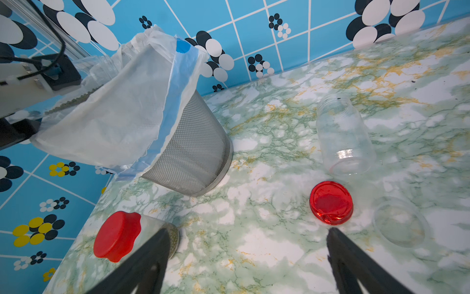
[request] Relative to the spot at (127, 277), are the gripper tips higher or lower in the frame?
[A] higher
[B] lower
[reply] A
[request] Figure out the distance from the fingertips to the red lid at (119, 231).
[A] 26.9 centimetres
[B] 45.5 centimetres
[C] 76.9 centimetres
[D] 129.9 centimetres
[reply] A
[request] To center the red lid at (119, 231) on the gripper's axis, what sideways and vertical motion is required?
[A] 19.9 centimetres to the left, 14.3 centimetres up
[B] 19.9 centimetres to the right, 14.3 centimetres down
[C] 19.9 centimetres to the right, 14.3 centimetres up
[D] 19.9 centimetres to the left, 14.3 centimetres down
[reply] D
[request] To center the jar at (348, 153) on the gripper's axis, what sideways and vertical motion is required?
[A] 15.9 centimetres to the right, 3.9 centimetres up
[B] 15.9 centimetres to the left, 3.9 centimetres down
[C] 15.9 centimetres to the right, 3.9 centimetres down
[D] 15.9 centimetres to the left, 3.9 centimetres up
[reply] C
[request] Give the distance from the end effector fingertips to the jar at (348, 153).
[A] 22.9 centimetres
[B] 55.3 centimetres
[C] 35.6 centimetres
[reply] A
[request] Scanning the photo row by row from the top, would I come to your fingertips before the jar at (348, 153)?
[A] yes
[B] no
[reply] B
